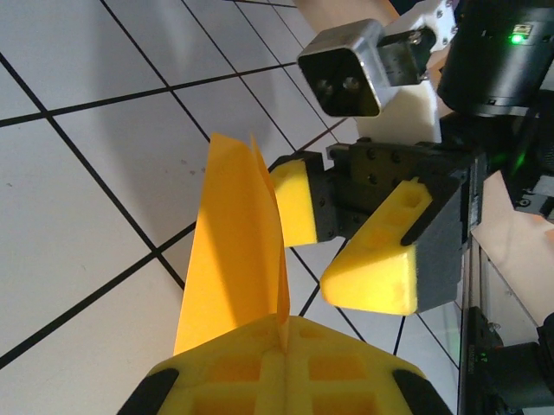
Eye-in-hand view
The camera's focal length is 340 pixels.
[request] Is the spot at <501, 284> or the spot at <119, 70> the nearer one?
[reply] the spot at <119, 70>
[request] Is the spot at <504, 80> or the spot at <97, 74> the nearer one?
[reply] the spot at <504, 80>
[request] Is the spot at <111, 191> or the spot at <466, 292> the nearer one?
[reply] the spot at <111, 191>
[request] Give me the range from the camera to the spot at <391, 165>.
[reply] 0.183 m
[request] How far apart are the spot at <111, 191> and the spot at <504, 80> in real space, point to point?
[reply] 0.224 m
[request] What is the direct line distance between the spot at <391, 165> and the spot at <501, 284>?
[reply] 0.596 m
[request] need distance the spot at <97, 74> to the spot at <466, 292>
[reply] 0.524 m
